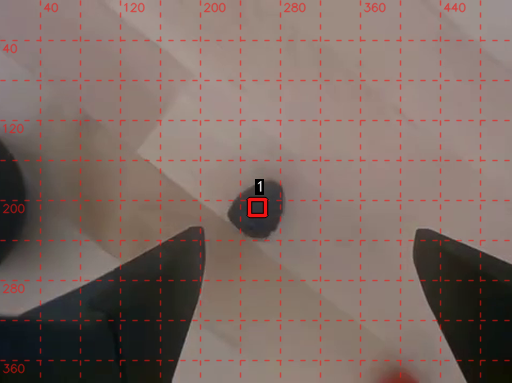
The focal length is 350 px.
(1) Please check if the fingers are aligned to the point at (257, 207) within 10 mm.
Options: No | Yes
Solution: No
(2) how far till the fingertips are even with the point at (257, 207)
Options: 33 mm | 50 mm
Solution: 50 mm
